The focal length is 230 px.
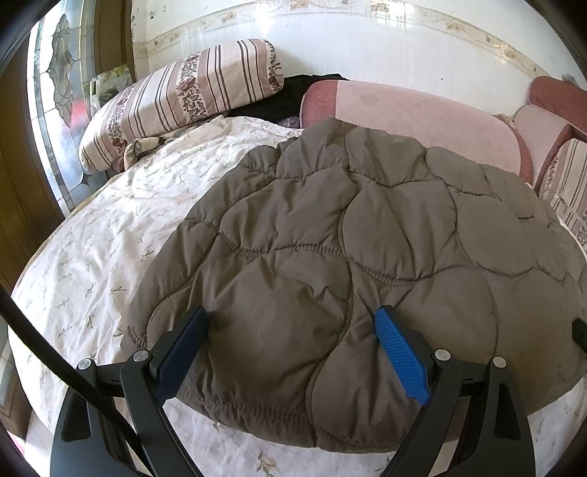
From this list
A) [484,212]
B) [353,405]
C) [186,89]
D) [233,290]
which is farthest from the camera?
[186,89]

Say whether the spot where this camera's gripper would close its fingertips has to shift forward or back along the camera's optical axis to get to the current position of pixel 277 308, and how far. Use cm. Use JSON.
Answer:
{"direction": "back", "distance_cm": 2.0}

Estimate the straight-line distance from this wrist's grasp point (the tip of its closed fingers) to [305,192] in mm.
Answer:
86

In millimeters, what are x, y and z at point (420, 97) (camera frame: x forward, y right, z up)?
(469, 371, 429)

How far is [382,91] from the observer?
1.615 ft

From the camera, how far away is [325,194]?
161mm

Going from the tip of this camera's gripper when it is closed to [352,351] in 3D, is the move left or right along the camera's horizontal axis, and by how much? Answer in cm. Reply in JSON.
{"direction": "right", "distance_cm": 2.8}

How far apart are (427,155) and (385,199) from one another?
10.7 centimetres

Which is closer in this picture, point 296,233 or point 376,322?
point 376,322

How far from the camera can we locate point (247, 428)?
0.275 feet

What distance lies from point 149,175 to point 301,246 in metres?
0.517

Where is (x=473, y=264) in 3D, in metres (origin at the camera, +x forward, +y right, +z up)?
(0.112, 0.118, -0.012)

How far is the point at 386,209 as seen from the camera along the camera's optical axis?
0.147 meters

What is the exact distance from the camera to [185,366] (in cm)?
7.7

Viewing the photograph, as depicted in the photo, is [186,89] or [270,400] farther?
[186,89]

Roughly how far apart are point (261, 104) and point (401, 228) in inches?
25.20

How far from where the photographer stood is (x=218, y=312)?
0.111m

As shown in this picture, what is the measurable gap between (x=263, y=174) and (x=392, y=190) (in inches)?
4.97

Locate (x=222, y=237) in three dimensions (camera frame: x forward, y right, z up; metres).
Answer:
(0.153, -0.049, 0.006)

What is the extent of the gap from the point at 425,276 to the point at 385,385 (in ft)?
0.218

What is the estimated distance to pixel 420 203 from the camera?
0.509ft

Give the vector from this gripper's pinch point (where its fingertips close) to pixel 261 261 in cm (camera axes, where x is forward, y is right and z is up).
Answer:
(0.3, -1.8, 2.5)

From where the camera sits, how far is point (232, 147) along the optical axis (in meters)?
0.511

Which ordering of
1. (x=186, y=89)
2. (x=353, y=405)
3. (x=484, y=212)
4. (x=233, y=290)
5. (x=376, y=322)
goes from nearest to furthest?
(x=353, y=405)
(x=376, y=322)
(x=233, y=290)
(x=484, y=212)
(x=186, y=89)

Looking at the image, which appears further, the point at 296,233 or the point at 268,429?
the point at 296,233

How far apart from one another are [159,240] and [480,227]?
0.351m

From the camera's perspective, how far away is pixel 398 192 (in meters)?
0.166
